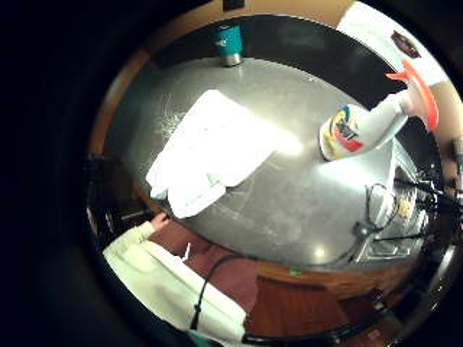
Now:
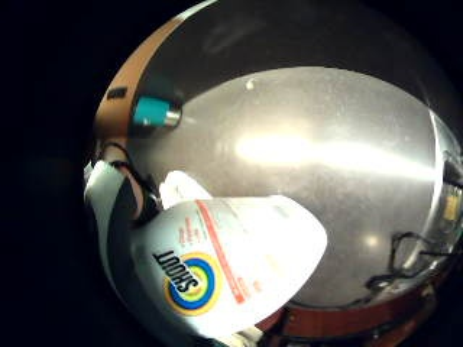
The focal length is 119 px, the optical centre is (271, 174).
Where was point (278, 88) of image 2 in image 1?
[324, 92]
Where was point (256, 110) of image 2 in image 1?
[312, 95]
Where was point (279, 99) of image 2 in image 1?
[324, 96]
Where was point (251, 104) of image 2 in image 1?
[309, 91]
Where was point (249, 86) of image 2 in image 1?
[309, 82]
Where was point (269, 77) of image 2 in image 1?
[320, 84]
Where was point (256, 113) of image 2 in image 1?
[312, 96]
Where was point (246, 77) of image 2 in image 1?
[308, 76]
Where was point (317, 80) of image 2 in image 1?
[342, 98]
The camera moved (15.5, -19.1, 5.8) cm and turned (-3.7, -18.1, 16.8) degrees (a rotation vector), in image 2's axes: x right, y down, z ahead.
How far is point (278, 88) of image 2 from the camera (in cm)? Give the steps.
In image 1: (324, 92)
Lens distortion: too large to triangulate
Depth ≈ 16.7 cm
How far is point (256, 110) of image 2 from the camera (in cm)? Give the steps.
In image 1: (312, 95)
Lens distortion: too large to triangulate
Depth ≈ 18.0 cm
